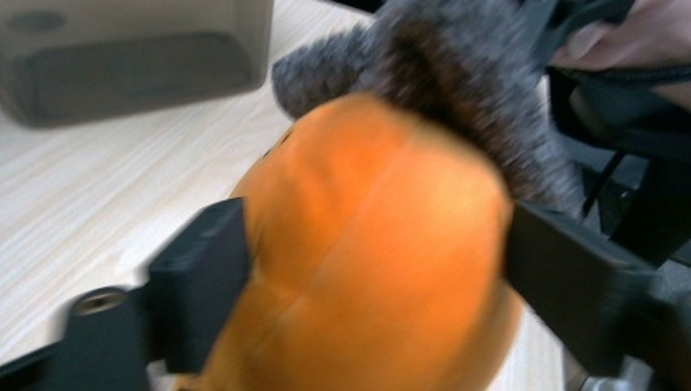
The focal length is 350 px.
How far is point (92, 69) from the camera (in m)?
0.241
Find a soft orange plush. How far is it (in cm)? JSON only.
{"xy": [377, 308], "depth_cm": 7.8}
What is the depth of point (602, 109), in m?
0.297
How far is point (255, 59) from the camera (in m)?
0.298
